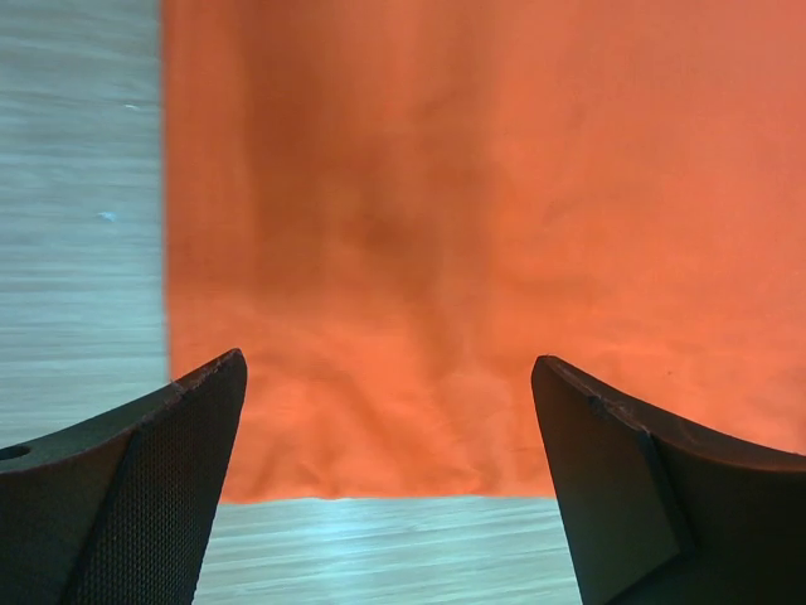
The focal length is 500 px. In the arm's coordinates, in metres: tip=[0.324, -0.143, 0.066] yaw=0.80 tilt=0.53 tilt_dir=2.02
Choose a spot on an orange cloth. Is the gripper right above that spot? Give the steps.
Orange cloth: pixel (426, 194)
Spot straight below the gripper: (366, 298)
Gap right in the image: about 0.023 m
Gap up in the image: about 0.042 m
Image right, in the arm's axes = (cos(yaw), sin(yaw)) = (cos(0.80), sin(0.80)) = (0.697, 0.717)
Image up, in the arm's axes = (-sin(yaw), cos(yaw)) = (-0.717, 0.697)
Move = gap right * image right + gap up * image up = 0.023 * (0.697, 0.717) + 0.042 * (-0.717, 0.697) = (-0.014, 0.046) m
Goal = tip + move = (0.324, -0.143) + (-0.014, 0.046) = (0.310, -0.097) m
Distance to move = sqrt((-0.014)^2 + 0.046^2) = 0.048 m
Lined up (within 0.02 m)? 0.048 >= 0.02, so no
